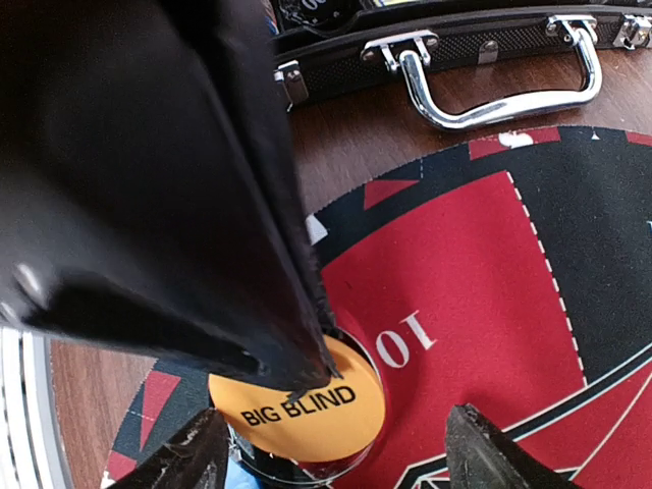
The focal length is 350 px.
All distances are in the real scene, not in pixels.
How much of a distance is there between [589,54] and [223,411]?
0.210 m

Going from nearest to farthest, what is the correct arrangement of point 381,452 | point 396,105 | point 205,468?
point 205,468
point 381,452
point 396,105

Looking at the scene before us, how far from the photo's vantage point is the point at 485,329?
10.7 cm

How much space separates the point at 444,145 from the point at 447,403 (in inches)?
3.98

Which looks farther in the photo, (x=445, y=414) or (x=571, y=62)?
(x=571, y=62)

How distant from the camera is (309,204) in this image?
139mm

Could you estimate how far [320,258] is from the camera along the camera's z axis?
128 millimetres

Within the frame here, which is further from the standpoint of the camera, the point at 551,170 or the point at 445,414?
the point at 551,170

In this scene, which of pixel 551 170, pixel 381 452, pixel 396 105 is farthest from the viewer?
pixel 396 105

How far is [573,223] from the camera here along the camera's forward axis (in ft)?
0.369

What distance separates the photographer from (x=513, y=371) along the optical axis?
10.0 cm

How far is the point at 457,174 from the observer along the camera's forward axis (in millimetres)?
129

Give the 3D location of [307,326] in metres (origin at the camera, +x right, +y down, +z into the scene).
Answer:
(-0.004, 0.015, 0.061)

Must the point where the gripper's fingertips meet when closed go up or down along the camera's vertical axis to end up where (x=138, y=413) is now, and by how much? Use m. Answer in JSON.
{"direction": "down", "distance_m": 0.018}

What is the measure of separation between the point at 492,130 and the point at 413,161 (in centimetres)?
4.0

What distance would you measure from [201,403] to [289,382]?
6.6 cm

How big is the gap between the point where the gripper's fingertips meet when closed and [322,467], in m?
0.023

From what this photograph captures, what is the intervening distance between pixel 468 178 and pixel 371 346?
2.90 inches

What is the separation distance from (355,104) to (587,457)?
0.176m

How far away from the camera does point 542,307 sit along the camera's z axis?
10.5 cm

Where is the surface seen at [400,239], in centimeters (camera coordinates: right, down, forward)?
(2.6, -0.1, 12.4)

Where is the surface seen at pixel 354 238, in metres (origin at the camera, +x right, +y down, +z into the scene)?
(0.009, -0.001, 0.128)

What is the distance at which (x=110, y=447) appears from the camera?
0.117 metres

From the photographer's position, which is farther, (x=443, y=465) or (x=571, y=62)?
(x=571, y=62)

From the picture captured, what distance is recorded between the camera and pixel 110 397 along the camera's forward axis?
0.126 m

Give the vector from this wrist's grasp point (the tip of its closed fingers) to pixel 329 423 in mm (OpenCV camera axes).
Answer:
(-2, -7, -9)

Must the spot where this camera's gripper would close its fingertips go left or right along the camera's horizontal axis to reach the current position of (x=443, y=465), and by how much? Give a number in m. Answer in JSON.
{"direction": "right", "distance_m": 0.036}
